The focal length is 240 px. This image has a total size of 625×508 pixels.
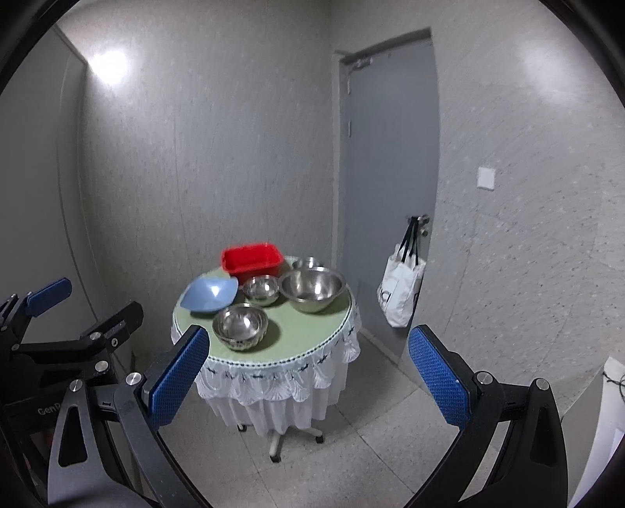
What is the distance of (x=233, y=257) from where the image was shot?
38.73 inches

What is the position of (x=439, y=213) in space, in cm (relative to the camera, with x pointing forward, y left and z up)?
(103.0, -62.8, 21.4)

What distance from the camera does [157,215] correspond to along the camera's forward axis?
1327mm

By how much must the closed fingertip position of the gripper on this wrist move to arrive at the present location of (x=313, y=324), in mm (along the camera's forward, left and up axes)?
(531, -13, -150)

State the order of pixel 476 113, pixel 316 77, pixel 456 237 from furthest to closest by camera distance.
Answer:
pixel 316 77
pixel 456 237
pixel 476 113

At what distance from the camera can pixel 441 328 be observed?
110.1 centimetres

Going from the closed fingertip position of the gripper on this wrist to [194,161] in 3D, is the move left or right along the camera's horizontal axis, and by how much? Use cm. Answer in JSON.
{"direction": "left", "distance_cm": 71.4}

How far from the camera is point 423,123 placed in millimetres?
1032

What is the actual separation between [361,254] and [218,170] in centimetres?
118.5

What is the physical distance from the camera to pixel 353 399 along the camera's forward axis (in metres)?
1.333

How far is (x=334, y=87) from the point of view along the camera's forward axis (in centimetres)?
148.0

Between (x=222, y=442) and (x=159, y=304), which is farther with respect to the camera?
(x=159, y=304)

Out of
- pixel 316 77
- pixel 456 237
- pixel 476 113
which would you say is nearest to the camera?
pixel 476 113

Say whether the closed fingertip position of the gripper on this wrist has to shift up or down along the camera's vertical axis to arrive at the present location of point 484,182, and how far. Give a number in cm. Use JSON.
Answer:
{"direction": "up", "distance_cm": 34.6}

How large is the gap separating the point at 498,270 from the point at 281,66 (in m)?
1.756

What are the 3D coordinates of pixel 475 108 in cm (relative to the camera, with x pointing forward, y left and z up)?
(68.3, -70.3, 62.9)

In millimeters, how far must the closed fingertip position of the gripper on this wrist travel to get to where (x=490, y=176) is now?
1011

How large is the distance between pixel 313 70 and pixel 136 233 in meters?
1.676

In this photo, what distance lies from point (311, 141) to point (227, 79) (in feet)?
2.456

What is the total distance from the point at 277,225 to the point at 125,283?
1205 millimetres

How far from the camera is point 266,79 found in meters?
1.279

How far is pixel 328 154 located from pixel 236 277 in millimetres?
1241

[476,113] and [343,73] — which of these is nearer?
[476,113]

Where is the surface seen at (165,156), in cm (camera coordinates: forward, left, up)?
(121.7, 88.9, 63.3)

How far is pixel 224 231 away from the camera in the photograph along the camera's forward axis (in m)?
1.558

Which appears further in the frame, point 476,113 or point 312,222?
point 312,222

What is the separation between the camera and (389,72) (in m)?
1.106
